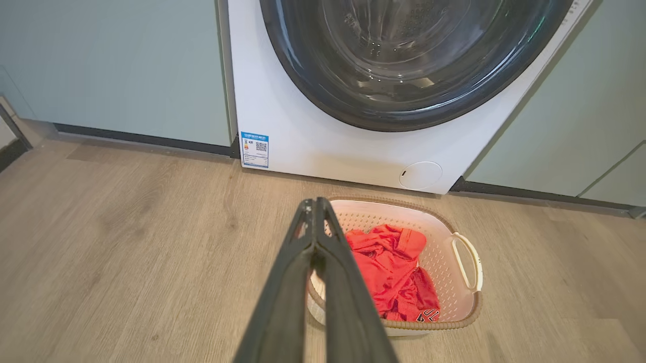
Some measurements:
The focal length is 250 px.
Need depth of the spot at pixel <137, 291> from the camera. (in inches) 18.0
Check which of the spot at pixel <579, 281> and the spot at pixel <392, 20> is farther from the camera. spot at pixel <579, 281>
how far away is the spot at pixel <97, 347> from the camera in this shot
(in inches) 15.2
